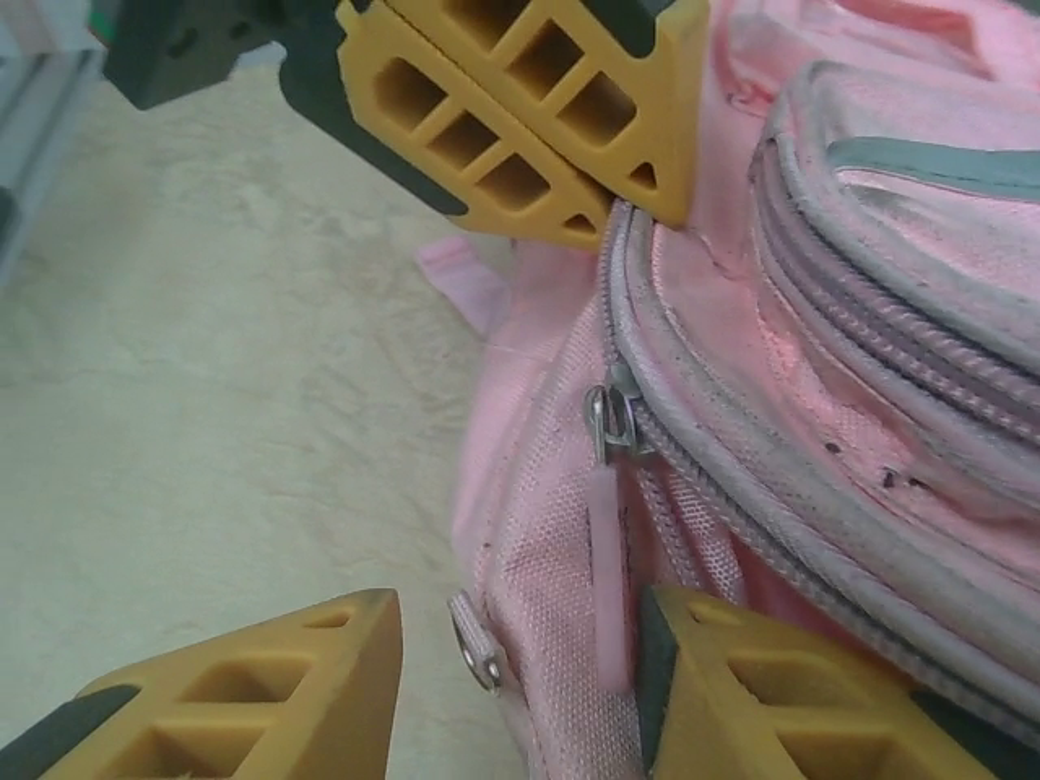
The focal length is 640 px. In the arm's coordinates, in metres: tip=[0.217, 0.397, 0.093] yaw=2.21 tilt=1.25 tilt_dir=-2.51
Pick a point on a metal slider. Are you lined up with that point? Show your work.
Metal slider: pixel (615, 420)
Going straight down, the gripper lands at: (520, 616)
Offset right in the image ≈ 0.014 m
Offset up in the image ≈ 0.021 m
Image right, in the arm's axes = (cos(yaw), sin(yaw)) = (cos(2.21), sin(2.21)) = (-0.597, 0.803)
Image up, in the arm's axes = (-sin(yaw), cos(yaw)) = (-0.803, -0.597)
Move = offset right · image right + offset up · image up = 0.014 · (-0.597, 0.803) + 0.021 · (-0.803, -0.597) = (-0.025, -0.001) m
Target = tip + move = (0.217, 0.397) + (-0.025, -0.001) = (0.192, 0.396) m
Distance to move = √((-0.025)² + (-0.001)²) = 0.025 m
Lined up (within 0.02 m)? 0.025 ≥ 0.02, so no
